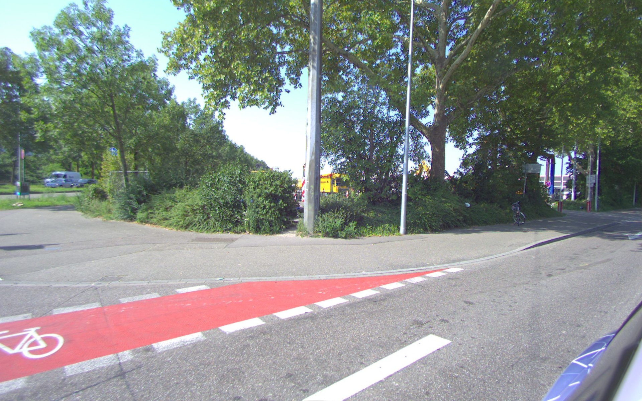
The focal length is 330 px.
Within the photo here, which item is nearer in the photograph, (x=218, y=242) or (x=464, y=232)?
(x=218, y=242)

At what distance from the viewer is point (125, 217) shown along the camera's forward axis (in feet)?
43.2

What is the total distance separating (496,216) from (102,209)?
59.0 ft

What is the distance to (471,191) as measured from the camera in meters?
17.4

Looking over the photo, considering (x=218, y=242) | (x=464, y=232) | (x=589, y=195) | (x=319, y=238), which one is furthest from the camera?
(x=589, y=195)

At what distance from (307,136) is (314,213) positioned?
2.34m

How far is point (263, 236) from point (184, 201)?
3.69 m

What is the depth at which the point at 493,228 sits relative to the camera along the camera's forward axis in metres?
13.5

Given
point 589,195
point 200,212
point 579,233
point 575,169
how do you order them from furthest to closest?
point 575,169, point 589,195, point 579,233, point 200,212

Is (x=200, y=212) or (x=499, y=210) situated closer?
(x=200, y=212)

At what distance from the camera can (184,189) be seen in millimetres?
12406

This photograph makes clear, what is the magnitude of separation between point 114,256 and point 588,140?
4068 centimetres

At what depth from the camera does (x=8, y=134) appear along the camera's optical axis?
1739 centimetres

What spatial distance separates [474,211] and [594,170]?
101ft

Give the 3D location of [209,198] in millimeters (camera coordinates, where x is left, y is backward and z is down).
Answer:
(3504, -10850, 54)

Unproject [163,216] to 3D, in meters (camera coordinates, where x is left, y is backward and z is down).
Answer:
(5.44, -11.78, 0.67)

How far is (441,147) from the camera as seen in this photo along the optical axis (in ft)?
48.6

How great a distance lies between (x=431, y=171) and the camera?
1442 centimetres

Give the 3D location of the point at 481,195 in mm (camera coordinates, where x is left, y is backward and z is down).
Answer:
(-8623, -17391, -49)

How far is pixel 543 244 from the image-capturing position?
34.8 ft

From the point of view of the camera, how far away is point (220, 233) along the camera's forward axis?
10239 mm

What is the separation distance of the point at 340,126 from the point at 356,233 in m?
3.94

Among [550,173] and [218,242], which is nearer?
[218,242]
